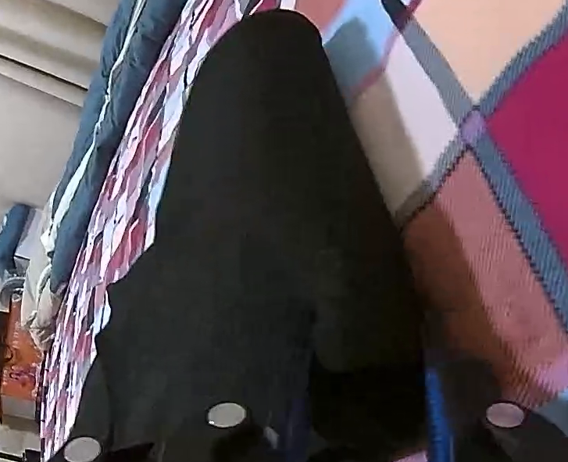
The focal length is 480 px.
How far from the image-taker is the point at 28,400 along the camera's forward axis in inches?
76.31

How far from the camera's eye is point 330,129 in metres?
0.14

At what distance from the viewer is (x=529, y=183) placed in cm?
9.5

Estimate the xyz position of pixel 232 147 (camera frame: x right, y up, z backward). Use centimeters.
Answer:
(-1.7, 2.6, -15.0)

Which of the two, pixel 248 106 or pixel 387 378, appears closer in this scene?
pixel 387 378

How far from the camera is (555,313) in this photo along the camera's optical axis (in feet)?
0.27

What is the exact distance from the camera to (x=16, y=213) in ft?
7.55

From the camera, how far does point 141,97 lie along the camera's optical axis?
955 mm

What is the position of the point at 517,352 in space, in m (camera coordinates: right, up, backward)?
(0.048, -0.026, -0.090)

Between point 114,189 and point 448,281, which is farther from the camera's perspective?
point 114,189

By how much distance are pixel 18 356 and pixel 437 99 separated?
7.780 feet

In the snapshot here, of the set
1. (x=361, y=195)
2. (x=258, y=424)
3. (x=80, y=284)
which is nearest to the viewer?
(x=258, y=424)

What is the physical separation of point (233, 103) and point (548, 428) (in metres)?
0.14

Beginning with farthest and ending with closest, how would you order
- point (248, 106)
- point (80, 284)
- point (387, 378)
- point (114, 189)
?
point (80, 284)
point (114, 189)
point (248, 106)
point (387, 378)

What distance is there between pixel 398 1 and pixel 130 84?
918 millimetres

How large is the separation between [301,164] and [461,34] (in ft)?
0.20

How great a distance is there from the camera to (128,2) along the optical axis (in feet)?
3.10

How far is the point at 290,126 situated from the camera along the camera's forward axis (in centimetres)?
14.5

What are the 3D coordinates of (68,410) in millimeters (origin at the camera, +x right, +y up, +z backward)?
(-405, -325, -775)

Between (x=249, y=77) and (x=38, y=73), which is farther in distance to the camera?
(x=38, y=73)

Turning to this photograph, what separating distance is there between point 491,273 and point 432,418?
0.04m

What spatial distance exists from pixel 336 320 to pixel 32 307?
1734 millimetres

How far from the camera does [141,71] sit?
95.2cm
